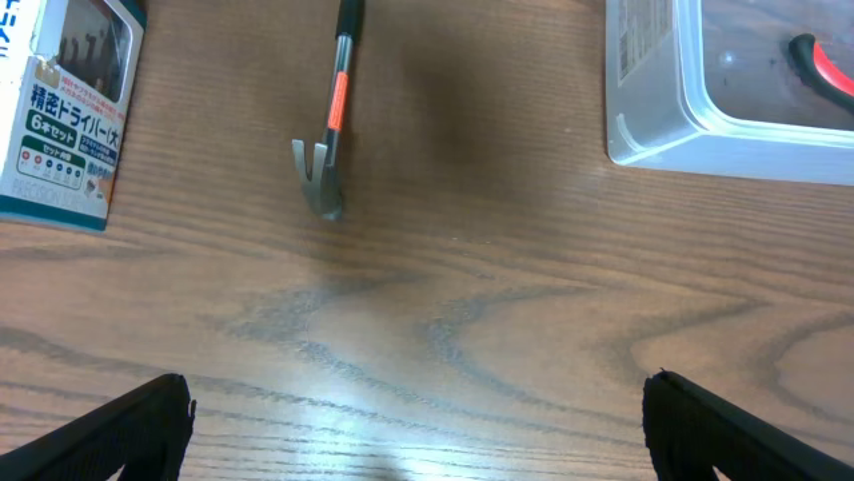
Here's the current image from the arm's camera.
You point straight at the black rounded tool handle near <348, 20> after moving 0.048 meters left and 0.077 meters up.
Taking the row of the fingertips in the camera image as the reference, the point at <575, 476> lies below it.
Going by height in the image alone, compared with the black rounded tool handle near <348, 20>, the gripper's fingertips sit lower.
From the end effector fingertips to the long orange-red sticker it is 0.187 meters.
